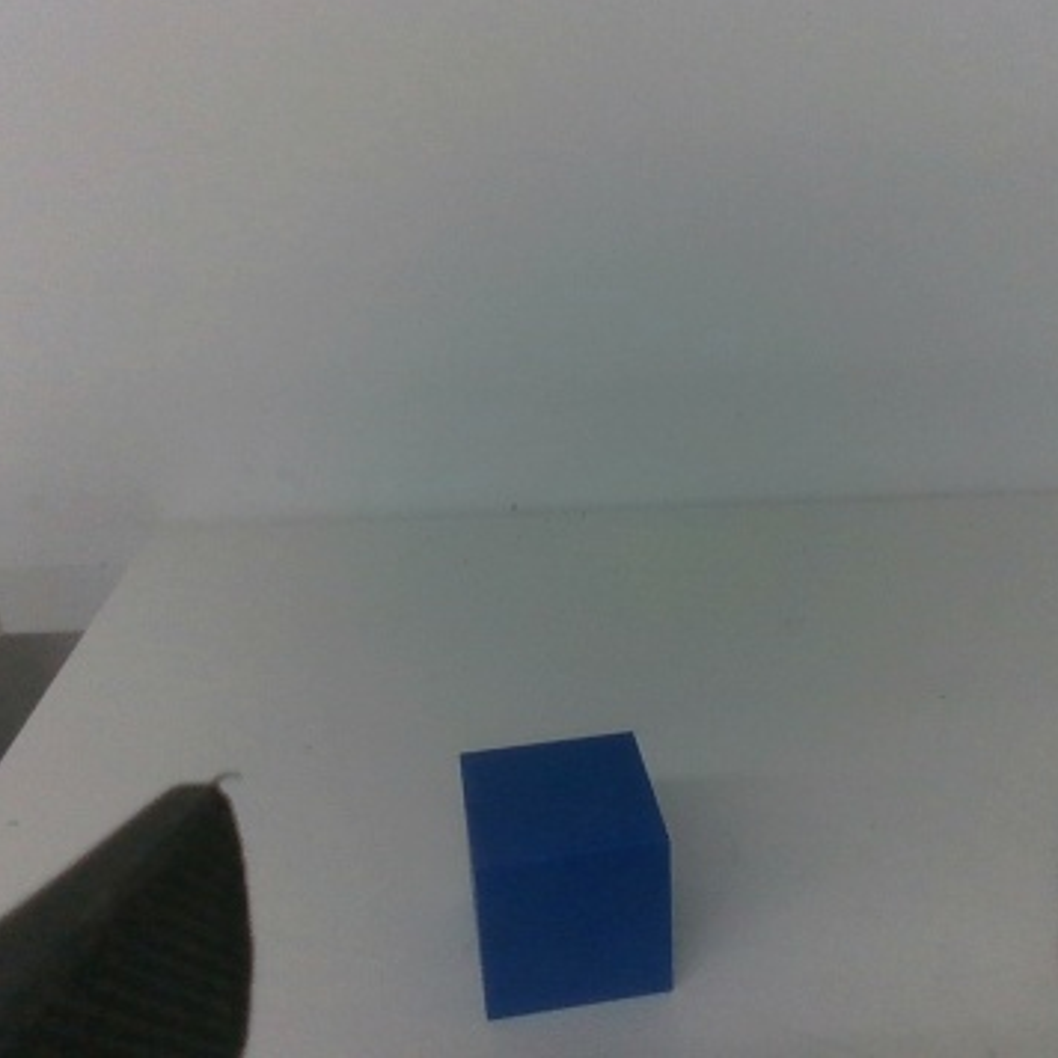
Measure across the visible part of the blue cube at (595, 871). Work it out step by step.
Real span ≈ 4.8 cm
Endpoints: (472, 885), (667, 864)
Apparent span = √((667 - 472)² + (885 - 864)²) = 196 px
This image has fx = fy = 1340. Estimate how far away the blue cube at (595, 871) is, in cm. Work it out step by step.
Depth = focal length × real span / apparent span = 1340 × 4.8 / 196 = 32.8 cm
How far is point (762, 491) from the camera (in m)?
0.637
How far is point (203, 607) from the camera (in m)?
0.563
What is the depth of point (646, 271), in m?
0.586
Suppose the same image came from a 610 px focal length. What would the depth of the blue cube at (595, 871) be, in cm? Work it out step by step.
Depth = focal length × real span / apparent span = 610 × 4.8 / 196 = 14.9 cm
